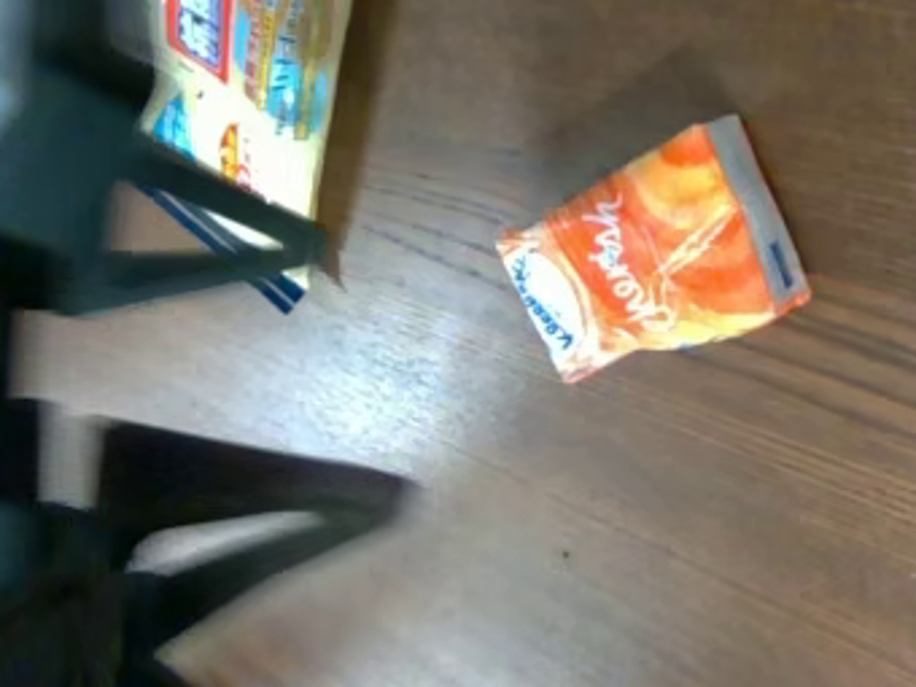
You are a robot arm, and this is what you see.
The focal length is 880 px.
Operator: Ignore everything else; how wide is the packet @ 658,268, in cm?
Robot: 4.9 cm.
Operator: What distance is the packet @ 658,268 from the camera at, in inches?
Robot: 8.8 in.
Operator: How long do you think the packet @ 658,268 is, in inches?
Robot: 2.9 in.
